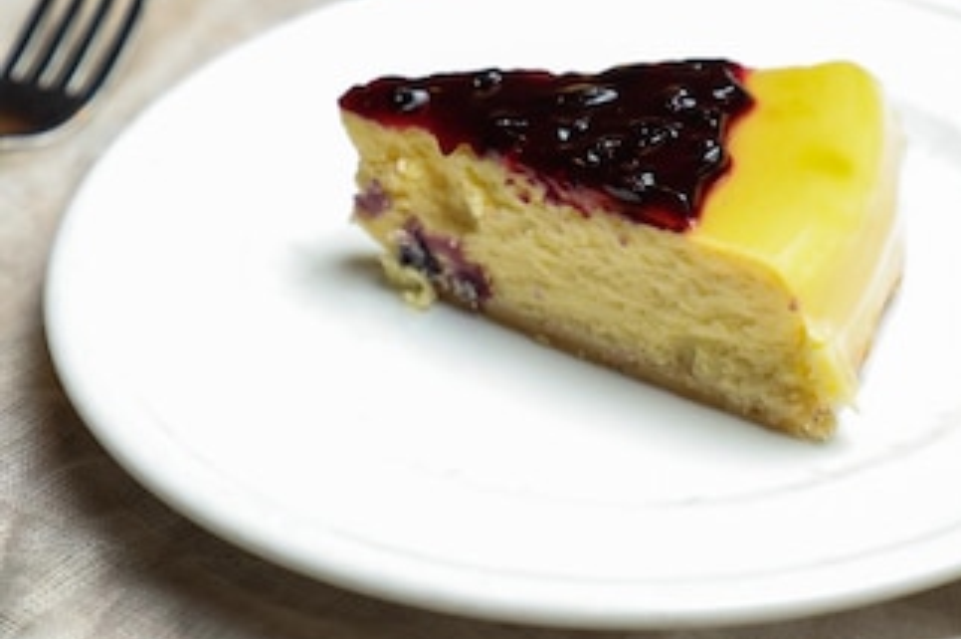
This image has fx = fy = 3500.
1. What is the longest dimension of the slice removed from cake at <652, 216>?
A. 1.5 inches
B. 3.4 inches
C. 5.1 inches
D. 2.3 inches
B
